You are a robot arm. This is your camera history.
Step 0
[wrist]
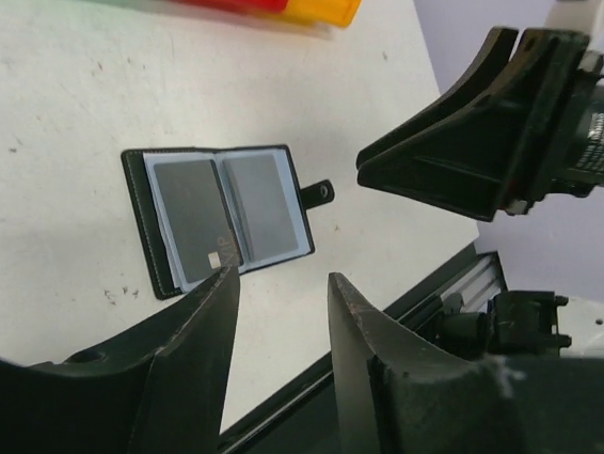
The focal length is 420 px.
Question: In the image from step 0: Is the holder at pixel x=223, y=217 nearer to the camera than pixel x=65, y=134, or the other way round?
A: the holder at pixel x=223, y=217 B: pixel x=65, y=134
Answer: B

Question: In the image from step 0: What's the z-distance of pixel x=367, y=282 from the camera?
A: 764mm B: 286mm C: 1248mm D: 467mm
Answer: D

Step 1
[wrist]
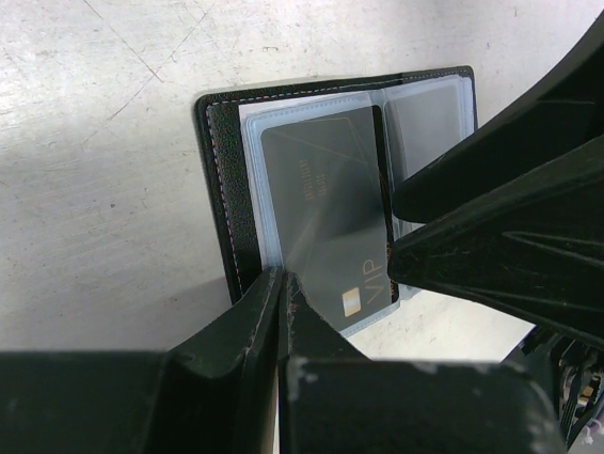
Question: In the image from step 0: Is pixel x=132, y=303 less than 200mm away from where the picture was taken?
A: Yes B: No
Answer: B

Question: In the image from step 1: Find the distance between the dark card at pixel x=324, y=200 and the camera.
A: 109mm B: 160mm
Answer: B

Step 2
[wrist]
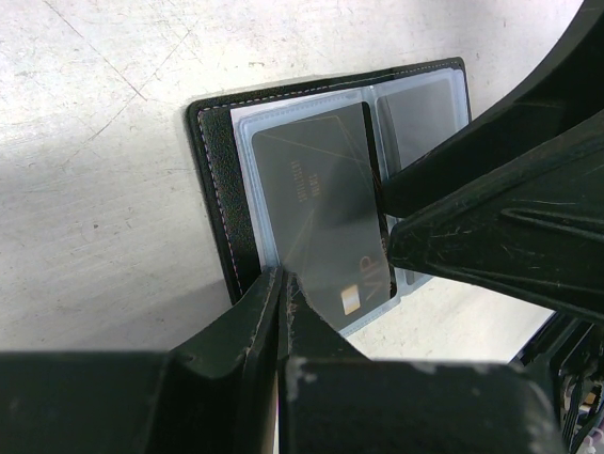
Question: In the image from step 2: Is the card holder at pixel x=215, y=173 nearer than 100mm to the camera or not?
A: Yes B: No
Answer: B

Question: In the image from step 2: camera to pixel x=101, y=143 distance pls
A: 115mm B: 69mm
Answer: A

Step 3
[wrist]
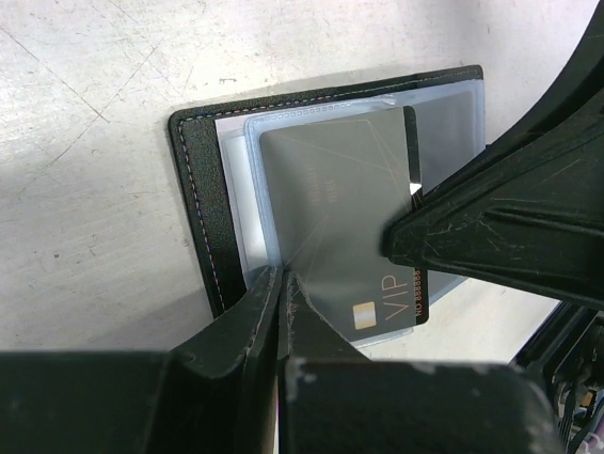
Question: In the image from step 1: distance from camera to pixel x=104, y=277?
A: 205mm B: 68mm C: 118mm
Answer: C

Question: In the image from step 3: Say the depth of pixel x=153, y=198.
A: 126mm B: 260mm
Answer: A

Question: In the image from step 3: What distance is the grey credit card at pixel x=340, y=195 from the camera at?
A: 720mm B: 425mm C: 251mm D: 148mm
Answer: D

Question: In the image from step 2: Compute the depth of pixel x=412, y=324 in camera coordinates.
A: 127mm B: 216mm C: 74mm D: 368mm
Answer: B

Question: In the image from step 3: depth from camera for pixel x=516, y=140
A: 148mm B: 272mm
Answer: A

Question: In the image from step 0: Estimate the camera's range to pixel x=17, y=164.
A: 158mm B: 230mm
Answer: B

